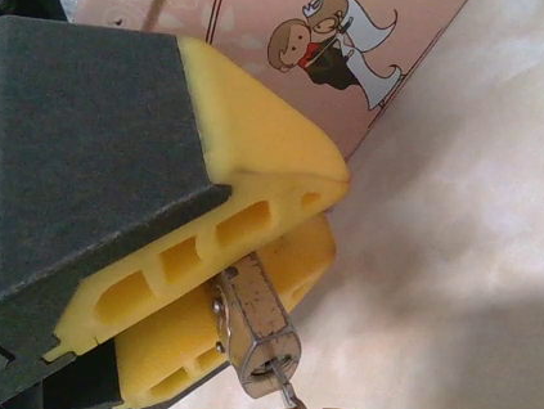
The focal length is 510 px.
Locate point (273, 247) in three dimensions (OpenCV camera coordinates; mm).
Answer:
(0, 10, 112)

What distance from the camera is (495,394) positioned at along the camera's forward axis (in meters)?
0.092

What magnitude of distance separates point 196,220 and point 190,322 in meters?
0.037

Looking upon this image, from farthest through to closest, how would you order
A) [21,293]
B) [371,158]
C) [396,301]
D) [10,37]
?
1. [371,158]
2. [396,301]
3. [10,37]
4. [21,293]

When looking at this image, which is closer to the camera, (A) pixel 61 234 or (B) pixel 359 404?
(A) pixel 61 234

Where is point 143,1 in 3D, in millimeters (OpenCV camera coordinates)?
(-29, -46, 122)

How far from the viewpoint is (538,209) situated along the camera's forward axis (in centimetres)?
9.7

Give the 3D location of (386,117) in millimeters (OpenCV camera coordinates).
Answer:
(34, -26, 152)

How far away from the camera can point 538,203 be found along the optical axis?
0.318 feet

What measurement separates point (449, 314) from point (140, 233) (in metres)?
0.070

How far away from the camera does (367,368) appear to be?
12.6cm

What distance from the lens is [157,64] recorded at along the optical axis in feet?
0.300

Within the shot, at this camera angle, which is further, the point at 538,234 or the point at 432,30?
the point at 432,30

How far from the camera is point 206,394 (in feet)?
0.672

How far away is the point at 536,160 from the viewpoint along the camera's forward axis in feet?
0.330

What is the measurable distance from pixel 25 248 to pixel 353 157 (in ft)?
0.364

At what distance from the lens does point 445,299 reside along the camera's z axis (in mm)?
110

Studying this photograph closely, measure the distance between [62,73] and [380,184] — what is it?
0.291 ft

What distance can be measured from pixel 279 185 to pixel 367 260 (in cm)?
6.1

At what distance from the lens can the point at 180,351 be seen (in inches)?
4.30

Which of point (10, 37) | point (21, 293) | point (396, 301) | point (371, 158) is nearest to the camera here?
point (21, 293)

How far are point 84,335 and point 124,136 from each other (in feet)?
0.106
